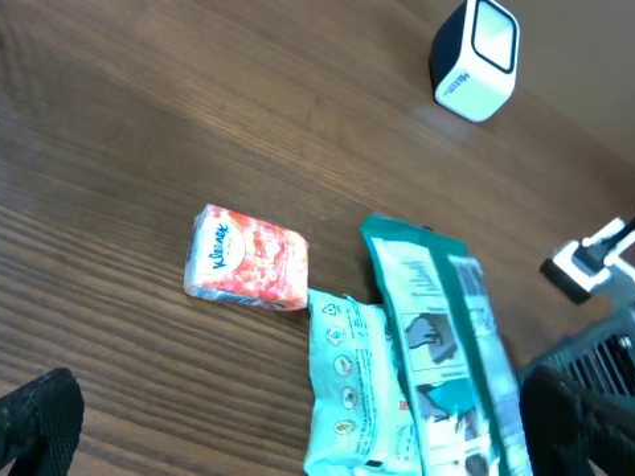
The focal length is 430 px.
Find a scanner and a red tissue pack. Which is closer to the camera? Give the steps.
Scanner: pixel (476, 56), depth ≈ 47.9 cm
Red tissue pack: pixel (248, 258), depth ≈ 25.5 cm
Comparison: 25.5 < 47.9
Closer to the camera: red tissue pack
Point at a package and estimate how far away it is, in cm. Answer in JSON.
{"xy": [449, 345], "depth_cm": 28.5}
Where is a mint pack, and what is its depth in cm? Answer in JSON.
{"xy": [351, 384], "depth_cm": 25.2}
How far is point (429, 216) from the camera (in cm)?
41.2
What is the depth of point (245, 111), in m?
0.35
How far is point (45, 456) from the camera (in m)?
0.08
